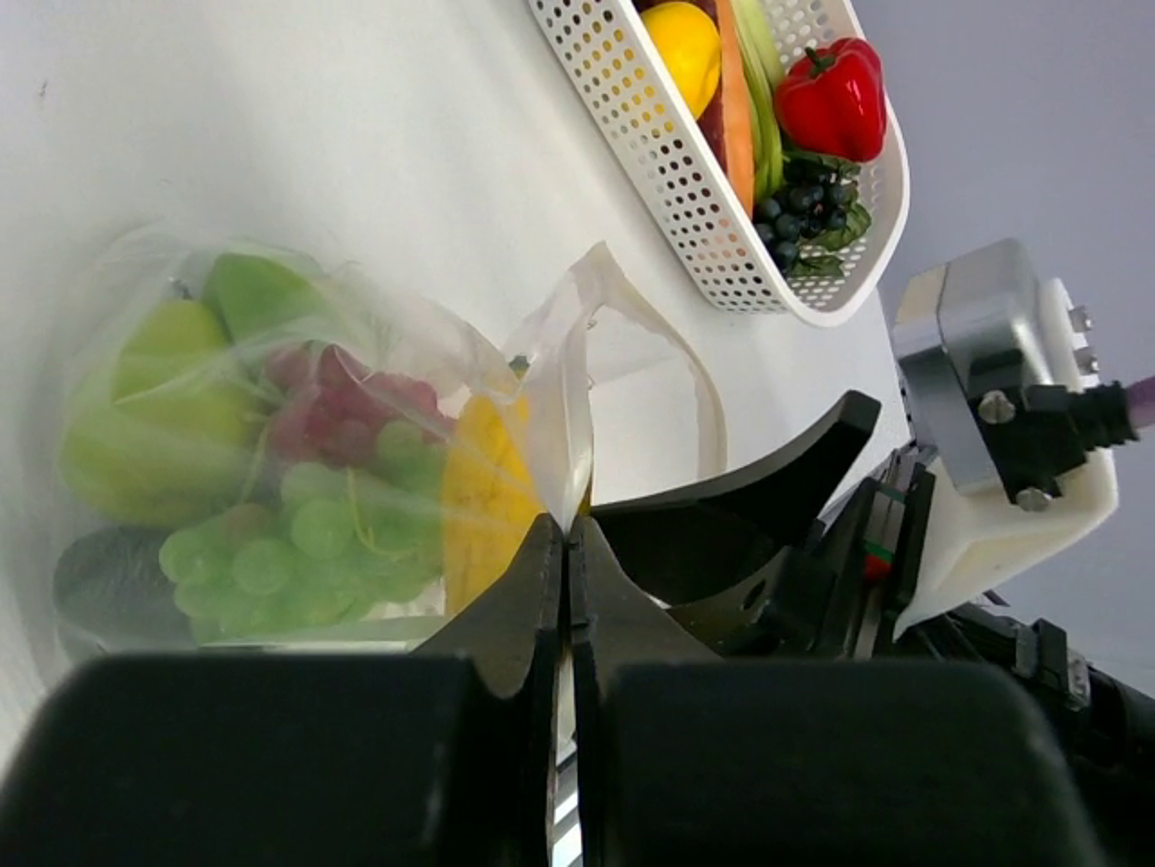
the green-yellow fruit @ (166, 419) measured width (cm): 7.9
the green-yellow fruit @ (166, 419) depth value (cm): 27.5
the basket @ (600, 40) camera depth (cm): 41.3
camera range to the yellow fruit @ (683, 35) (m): 0.409
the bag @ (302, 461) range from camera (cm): 27.7
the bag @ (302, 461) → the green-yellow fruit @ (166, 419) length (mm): 56
